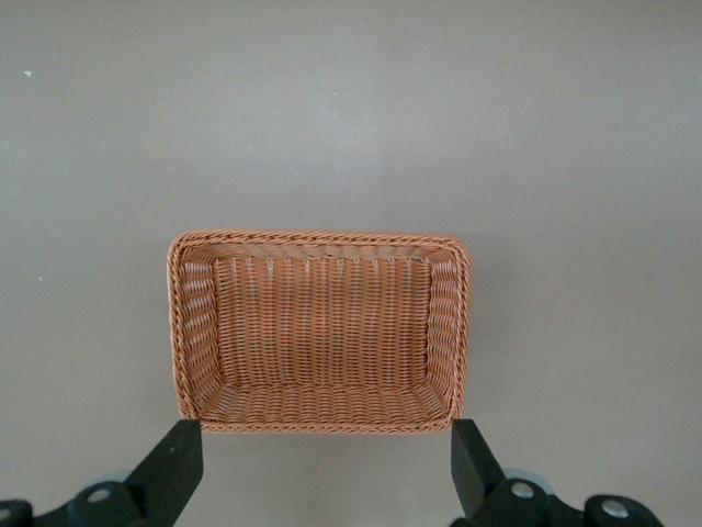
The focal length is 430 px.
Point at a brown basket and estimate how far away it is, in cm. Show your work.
Pixel: (305, 332)
Edge pixels: (172, 330), (468, 333)
Size in pixels = √((468 − 172)² + (333 − 330)²) = 296 px
Physical size ≈ 34.5 cm
Depth = focal length × physical size ÷ size in pixels = 430 × 34.5 ÷ 296 = 50.1 cm
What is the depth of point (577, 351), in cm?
56.9
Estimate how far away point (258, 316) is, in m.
0.546
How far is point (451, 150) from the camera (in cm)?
51.8
